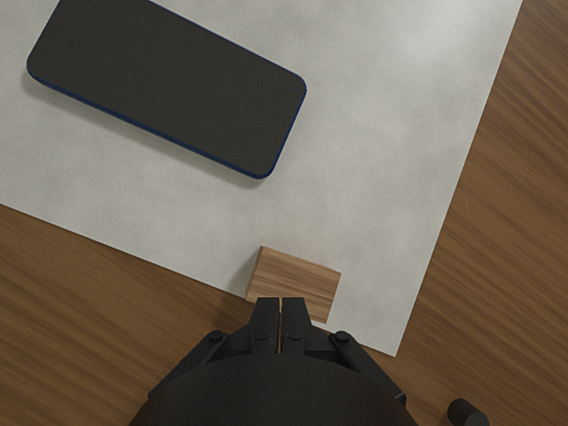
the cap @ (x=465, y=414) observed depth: 182 mm
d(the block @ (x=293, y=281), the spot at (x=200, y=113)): 113 mm
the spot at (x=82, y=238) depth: 164 mm
